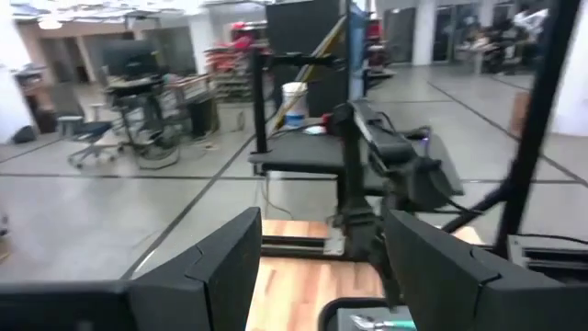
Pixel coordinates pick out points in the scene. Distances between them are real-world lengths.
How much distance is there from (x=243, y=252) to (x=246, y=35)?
495.9 centimetres

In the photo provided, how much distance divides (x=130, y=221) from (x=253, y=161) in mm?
2100

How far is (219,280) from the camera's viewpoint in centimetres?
6.3

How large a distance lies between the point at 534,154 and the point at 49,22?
6756 mm

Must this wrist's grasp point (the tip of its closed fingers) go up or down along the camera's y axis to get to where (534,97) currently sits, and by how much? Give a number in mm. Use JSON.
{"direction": "up", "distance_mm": 154}

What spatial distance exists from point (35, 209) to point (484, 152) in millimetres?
4899

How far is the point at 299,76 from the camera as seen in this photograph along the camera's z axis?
4.417 ft

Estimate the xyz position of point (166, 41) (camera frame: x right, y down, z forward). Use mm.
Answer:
(-2106, -2052, 4792)

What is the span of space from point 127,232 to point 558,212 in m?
3.469

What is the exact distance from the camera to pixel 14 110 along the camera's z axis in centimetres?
468.4

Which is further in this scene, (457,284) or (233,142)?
(233,142)

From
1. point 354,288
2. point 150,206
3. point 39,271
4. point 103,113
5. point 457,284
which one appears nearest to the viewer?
point 457,284

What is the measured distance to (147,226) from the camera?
8.601ft

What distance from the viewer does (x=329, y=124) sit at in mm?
1350

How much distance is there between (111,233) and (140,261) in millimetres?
558

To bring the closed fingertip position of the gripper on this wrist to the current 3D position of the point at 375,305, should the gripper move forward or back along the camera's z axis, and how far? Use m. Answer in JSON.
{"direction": "forward", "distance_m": 0.566}

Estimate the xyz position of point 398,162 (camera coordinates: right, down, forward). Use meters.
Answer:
(0.174, -0.010, 0.507)

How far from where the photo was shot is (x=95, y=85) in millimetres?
5445

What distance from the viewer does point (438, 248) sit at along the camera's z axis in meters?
0.073

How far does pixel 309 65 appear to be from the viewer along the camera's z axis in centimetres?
130.4

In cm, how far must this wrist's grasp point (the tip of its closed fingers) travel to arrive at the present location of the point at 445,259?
4.7

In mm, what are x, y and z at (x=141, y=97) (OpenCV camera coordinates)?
(-2039, -923, 3875)

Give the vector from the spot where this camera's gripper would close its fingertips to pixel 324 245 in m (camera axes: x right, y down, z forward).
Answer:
(0.074, 0.211, 0.773)

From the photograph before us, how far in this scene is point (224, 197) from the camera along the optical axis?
3.000 m

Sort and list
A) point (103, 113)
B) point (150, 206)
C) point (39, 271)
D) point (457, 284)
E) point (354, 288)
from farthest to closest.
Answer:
point (103, 113)
point (150, 206)
point (39, 271)
point (354, 288)
point (457, 284)

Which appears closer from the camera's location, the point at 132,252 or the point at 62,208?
the point at 132,252
